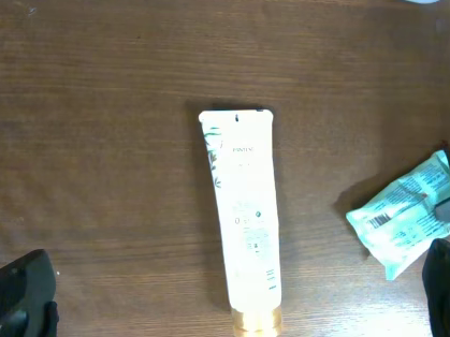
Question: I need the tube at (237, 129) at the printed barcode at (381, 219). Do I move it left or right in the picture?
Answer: right

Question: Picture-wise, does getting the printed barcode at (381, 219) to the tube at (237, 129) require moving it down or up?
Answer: up

